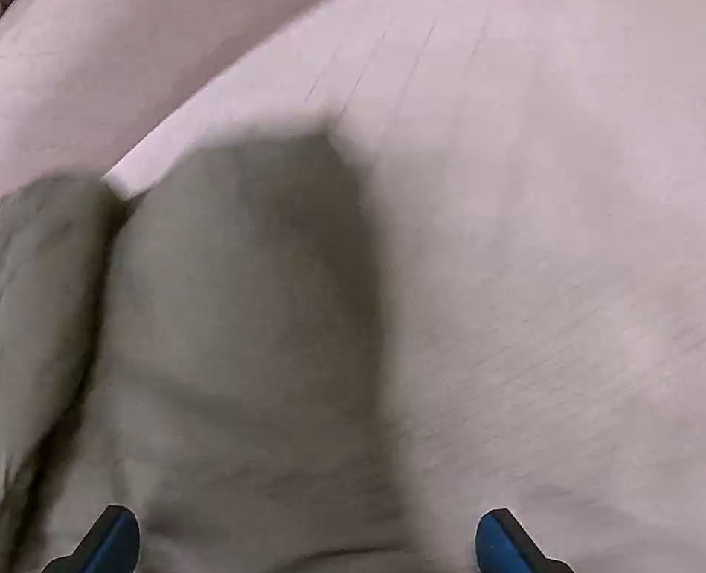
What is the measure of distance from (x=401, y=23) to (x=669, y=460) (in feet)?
0.90

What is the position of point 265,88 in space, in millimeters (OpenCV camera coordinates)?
(-57, -144, 299)

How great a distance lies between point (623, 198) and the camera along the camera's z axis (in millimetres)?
145

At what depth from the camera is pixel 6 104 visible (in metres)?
0.34

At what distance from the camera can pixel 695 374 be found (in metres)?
0.11

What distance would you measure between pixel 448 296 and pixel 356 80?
155mm

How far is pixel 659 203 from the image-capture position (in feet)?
0.45

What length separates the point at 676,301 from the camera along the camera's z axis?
12.2 centimetres

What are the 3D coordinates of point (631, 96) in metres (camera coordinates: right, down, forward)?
(0.122, -0.091, 0.162)

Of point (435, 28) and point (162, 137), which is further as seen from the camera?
point (162, 137)

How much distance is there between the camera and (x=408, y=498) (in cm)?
13.3

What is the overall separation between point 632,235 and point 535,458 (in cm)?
8.4

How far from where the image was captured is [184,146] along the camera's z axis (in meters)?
0.32

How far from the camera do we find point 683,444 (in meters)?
0.10

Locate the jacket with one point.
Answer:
[239,347]

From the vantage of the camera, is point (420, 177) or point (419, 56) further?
point (419, 56)

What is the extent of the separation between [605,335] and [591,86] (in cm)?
12.0
